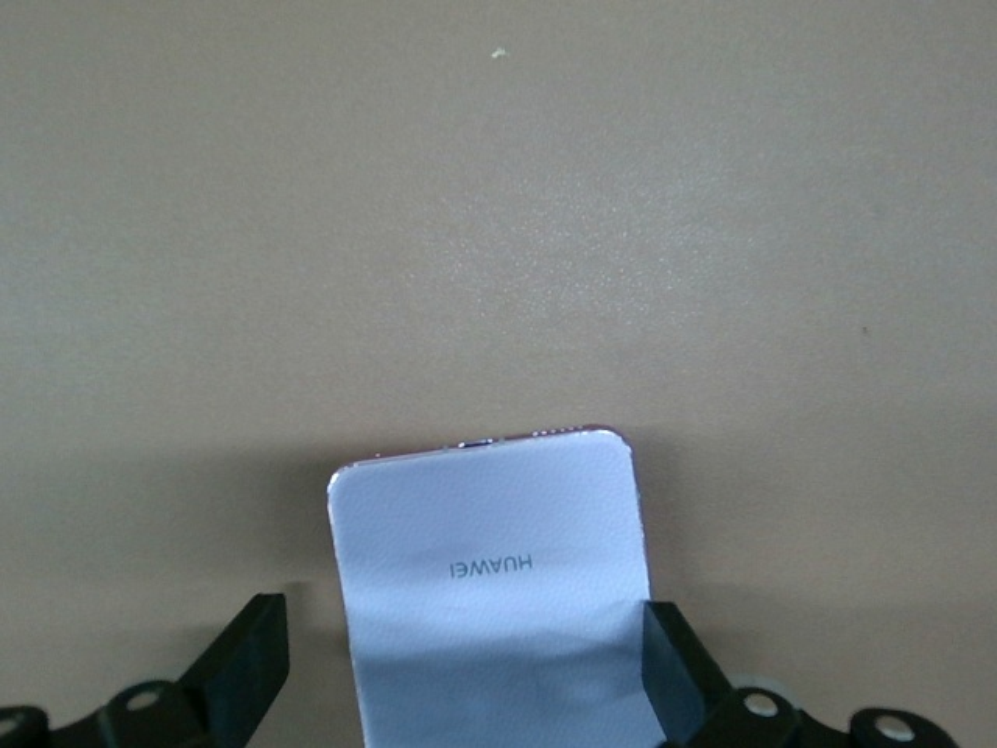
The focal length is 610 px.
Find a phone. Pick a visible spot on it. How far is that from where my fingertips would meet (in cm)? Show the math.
Where the fingertips would meet: at (465, 609), depth ≈ 16.4 cm
Phone: at (489, 553), depth ≈ 14.2 cm
Ahead = object depth - fingertip depth = 14.2 - 16.4 = -2.2 cm
Right of the fingertips ≈ 0.7 cm
Down from the fingertips ≈ -2.1 cm
Straight-line distance = √(ahead² + right² + down²) = √((-2.2)² + 0.7² + (-2.1)²) = 3.1 cm
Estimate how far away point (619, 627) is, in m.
0.14
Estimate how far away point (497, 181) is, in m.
0.16
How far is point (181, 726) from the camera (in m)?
0.10
